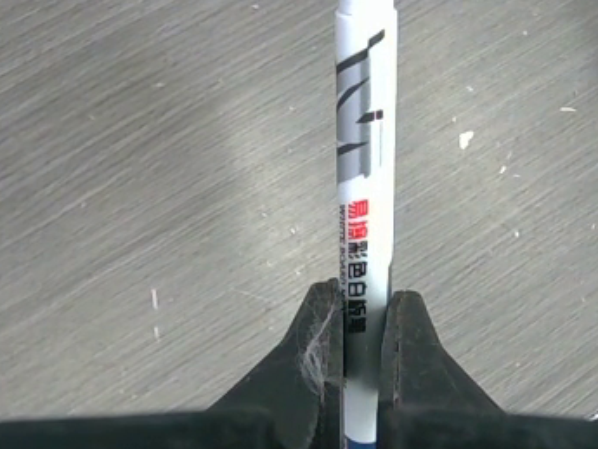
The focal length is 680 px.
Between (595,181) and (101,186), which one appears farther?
(595,181)

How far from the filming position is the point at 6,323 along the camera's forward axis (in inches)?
13.49

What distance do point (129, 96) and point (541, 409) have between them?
0.293 meters

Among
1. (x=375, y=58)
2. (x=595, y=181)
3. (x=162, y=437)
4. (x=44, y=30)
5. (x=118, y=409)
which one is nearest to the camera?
(x=162, y=437)

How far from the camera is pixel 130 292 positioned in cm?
35.0

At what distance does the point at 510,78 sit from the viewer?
1.196 ft

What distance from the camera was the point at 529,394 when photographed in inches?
15.48

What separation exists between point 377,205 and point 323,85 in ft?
0.792

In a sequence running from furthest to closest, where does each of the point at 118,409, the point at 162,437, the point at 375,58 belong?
the point at 118,409, the point at 375,58, the point at 162,437

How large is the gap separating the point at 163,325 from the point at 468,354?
0.170 m

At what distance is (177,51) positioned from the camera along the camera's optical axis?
1.105 feet

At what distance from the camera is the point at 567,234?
0.383 metres

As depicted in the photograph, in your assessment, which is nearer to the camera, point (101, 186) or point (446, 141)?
point (101, 186)

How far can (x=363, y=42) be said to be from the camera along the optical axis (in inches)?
4.13

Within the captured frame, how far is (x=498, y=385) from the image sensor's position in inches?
15.31

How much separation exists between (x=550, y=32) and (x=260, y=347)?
234mm

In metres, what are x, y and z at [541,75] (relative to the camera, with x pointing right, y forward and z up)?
(0.136, 0.367, 0.083)

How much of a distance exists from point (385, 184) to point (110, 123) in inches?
9.72

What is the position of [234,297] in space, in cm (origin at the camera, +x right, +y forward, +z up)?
(-3.2, 35.8, -3.8)

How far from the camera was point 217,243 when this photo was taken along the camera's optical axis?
0.353m

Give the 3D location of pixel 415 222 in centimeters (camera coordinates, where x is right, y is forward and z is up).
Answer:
(6.4, 36.8, 0.1)

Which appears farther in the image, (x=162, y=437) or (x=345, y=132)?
(x=345, y=132)

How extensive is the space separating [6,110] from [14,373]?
12.8 centimetres
